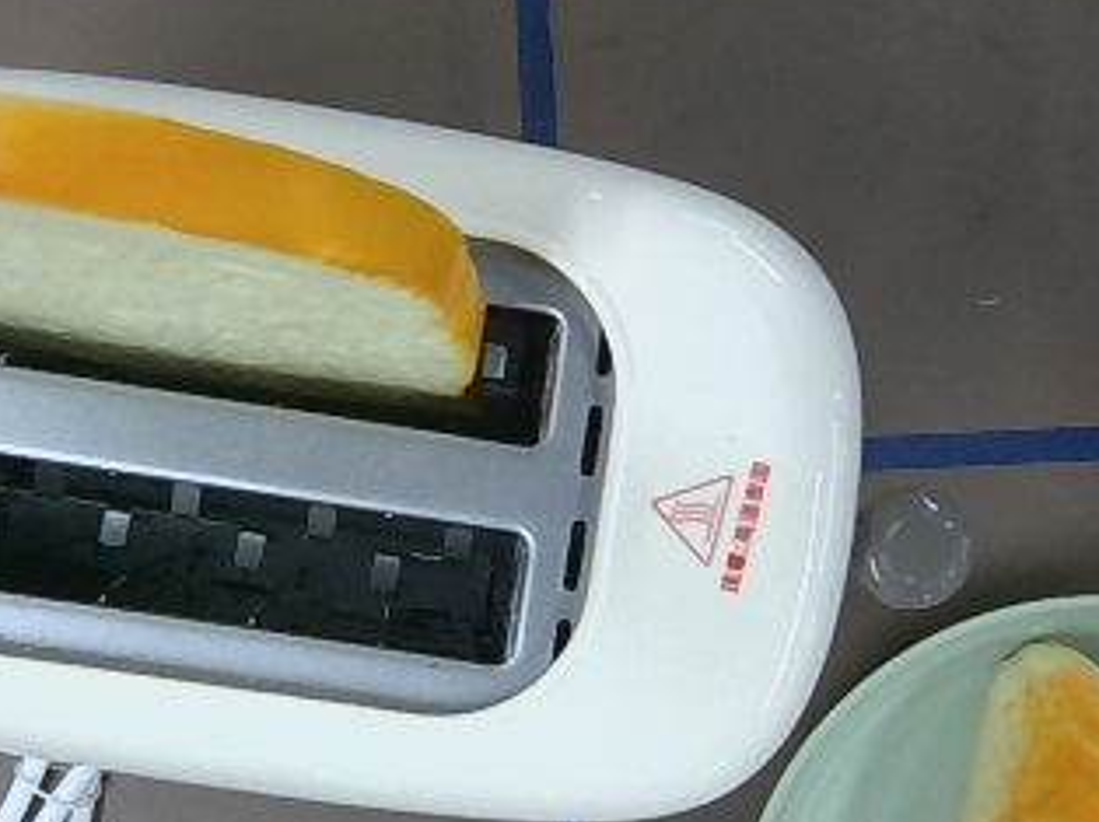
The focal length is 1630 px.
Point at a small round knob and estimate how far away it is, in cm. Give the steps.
Position in the image: (915, 550)
Opposite edges: (913, 487), (913, 610)
Size in the image = 610 - 487 = 123 px
Real size ≈ 2.5 cm
Depth = focal length * real size / size in the image = 1630 * 2.5 / 123 = 33.1 cm
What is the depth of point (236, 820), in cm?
47.6
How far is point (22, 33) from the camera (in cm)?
45.6
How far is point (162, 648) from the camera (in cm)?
30.6
